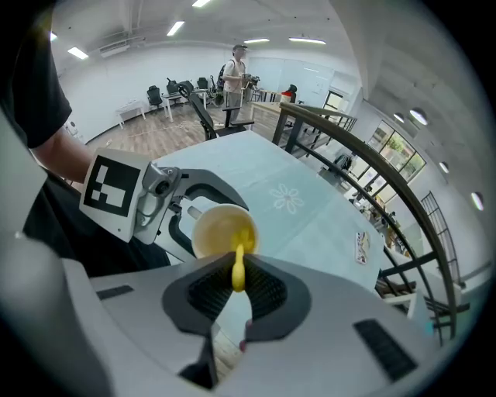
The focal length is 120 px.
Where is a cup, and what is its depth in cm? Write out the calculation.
Position in the image: (215, 225)
Endpoints: (192, 232), (256, 226)
Span in the image = sqrt((256 - 192)**2 + (232 - 226)**2) = 64 px
True span ~ 7.7 cm
Distance = focal length * true span / span in the image = 120 * 7.7 / 64 = 14.4 cm
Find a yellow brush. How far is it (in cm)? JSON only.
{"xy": [238, 276], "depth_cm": 9.1}
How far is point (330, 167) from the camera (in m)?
0.681
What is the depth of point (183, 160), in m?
0.571
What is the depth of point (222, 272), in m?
0.085
